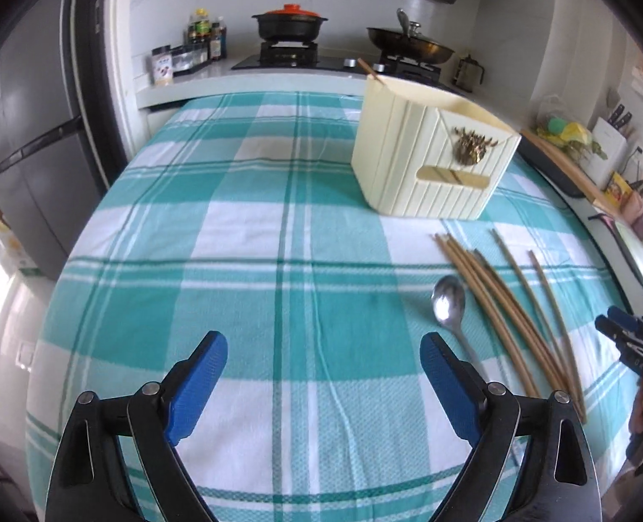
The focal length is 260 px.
> Are the camera and the cream holder at 429,162 more than 44 centimeters apart? Write 1 for yes and 0 for no.
0
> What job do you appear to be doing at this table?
Sorting utensils with a holder
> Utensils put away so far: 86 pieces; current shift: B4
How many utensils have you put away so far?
I have put away 86 pieces so far.
> Does the metal spoon at 449,305 fall at a range of less than 40 centimeters from the camera? Write 1 for yes and 0 for no.
1
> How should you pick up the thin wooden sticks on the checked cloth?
Grip them gently around the middle, so they don't snap or roll away.
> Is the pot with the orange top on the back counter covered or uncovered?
The pot is covered with its lid.
> camera to the worktop at 249,246 distance pls
[cm]
~21.6 centimeters
